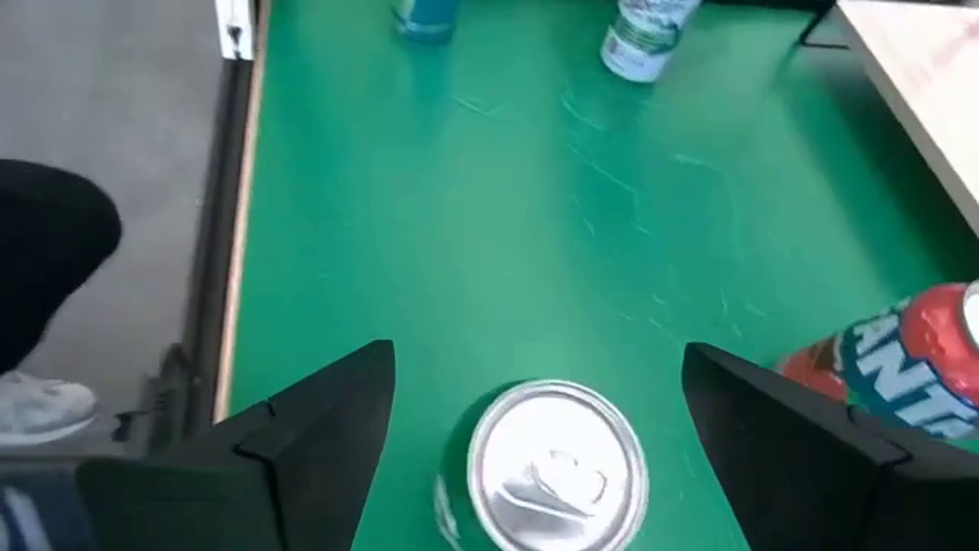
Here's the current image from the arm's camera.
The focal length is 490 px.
Question: Distance and direction, both horizontal and vertical, from the gripper's aim to the red can at x=895, y=366? A rough figure will do.
Answer: 17cm right / 6cm down.

Question: How far does the hand need to go straight ahead to be even with the red can at x=895, y=366? A rough figure will do.
Answer: 10cm.

Question: How far forward is the green Sprite can at x=542, y=482, measured from the fingertips along where the gripper points? A rough figure will do.
Answer: 3cm.

Question: Does the robot need to move its hand up or down, as its camera sees things, to point at the green Sprite can at x=542, y=482?
Answer: Down.

